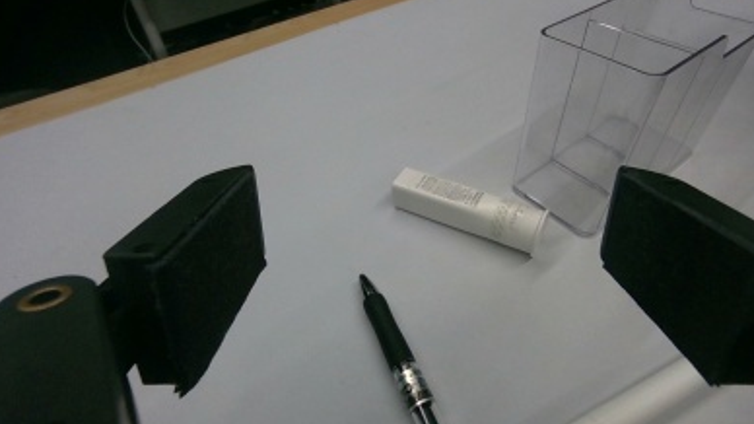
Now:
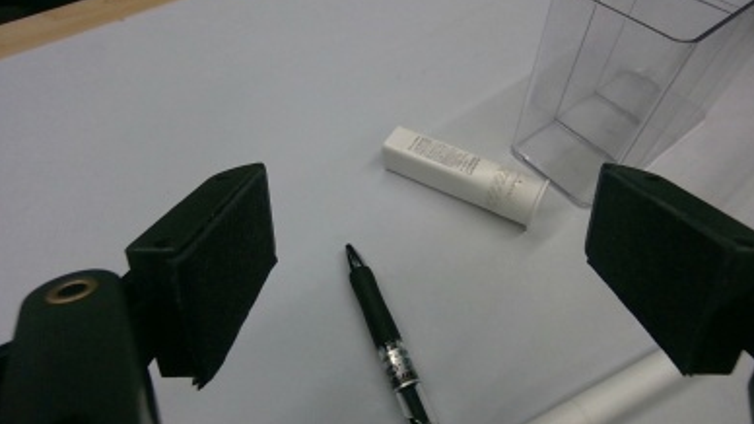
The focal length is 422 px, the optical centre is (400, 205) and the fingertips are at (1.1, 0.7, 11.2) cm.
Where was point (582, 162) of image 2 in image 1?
[579, 196]
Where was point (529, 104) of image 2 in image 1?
[525, 146]
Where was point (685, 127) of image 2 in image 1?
[672, 163]
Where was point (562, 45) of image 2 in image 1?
[551, 92]
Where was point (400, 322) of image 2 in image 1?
[413, 346]
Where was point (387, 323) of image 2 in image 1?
[401, 345]
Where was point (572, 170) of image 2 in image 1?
[571, 203]
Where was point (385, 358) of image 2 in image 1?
[400, 379]
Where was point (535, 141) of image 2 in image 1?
[534, 179]
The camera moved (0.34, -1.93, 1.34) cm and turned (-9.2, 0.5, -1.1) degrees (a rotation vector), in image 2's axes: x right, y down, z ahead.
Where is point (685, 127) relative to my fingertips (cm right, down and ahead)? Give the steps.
In image 1: (672, 163)
Lens distortion: small
Without the rotation = (672, 163) rotated by (9.2, -0.5, 1.1) degrees = (676, 99)
Parallax in y = 99 - 127 = -28 px
Pixels from centre = 99 - 205 = -106 px
Depth = (focal length * move down - pixels from centre * move ahead) / parallax = (422 * (-1.93) - (-106) * 1.34) / (-28) = (-814.46 - (-142.04)) / (-28) = -672.42 / (-28) = 24.0 cm
Right of the camera ~ 16.4 cm
Down from the camera ~ -4.5 cm
Offset = (right, down, depth) - fingertips = (16.4, -4.5, 24.0) - (1.1, 0.7, 11.2) = (15.3, -5.2, 12.8) cm
Between the fingers? no
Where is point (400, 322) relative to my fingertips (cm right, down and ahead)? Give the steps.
In image 1: (413, 346)
Lens distortion: small
Without the rotation = (413, 346) rotated by (9.2, -0.5, 1.1) degrees = (407, 274)
Parallax in y = 274 - 322 = -48 px
Pixels from centre = 274 - 205 = 69 px
Depth = (focal length * move down - pixels from centre * move ahead) / parallax = (422 * (-1.93) - 69 * 1.34) / (-48) = (-814.46 - 92.46) / (-48) = -906.92 / (-48) = 18.9 cm
Right of the camera = (x - centre x) * depth / focal length = (400 - 400) * 18.9 / 422 = 0.0 cm
Down from the camera = (y - centre y) * depth / focal length = (322 - 205) * 18.9 / 422 = 5.2 cm
Offset = (right, down, depth) - fingertips = (0.0, 5.2, 18.9) - (1.1, 0.7, 11.2) = (-1.1, 4.5, 7.7) cm
Between the fingers? no
